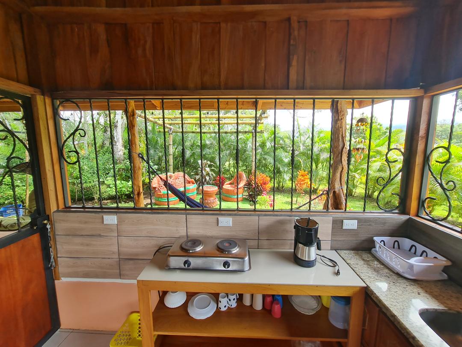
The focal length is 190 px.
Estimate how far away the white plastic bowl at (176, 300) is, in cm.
122.1
